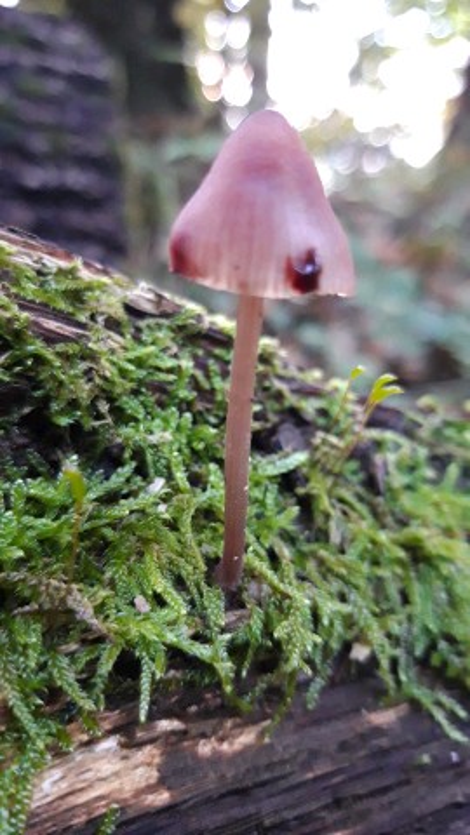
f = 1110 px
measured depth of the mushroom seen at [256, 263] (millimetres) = 115
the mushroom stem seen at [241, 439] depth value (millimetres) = 134
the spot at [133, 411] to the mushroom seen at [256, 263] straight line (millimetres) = 39
